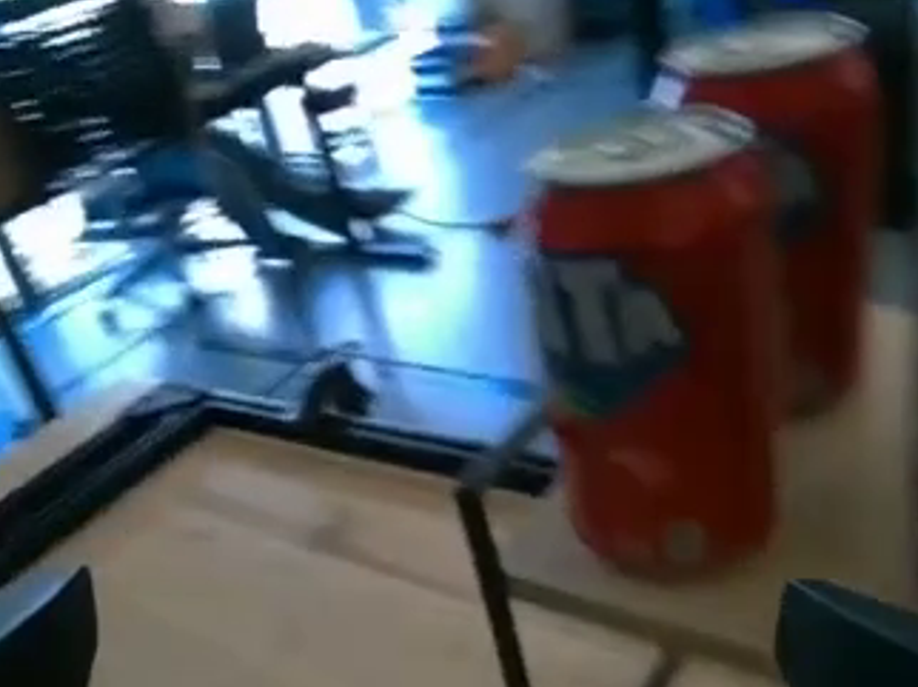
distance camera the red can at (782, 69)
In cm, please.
26.8
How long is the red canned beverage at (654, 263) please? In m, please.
0.131
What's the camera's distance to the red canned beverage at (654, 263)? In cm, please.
22.4
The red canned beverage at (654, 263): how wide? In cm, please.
6.1
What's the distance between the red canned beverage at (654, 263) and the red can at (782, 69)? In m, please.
0.094
